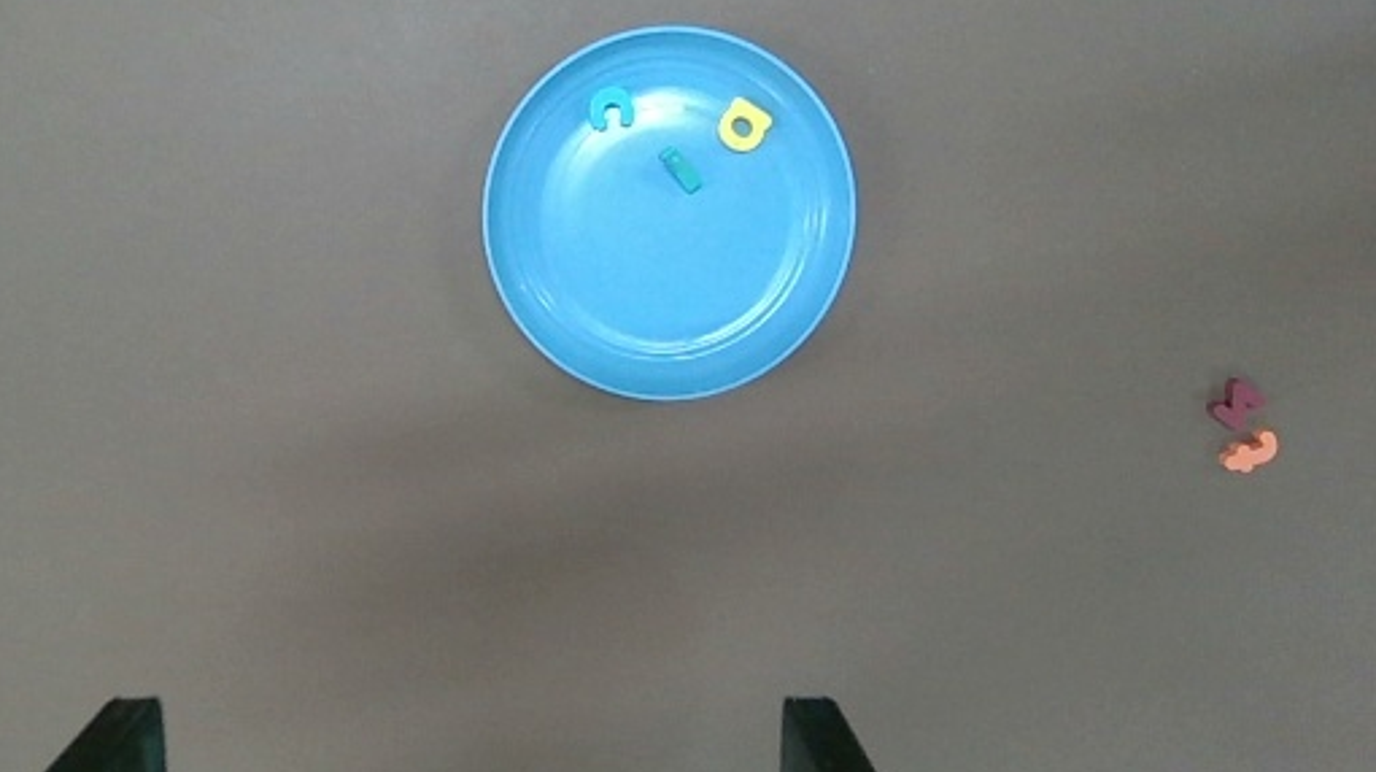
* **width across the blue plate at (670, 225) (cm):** 20
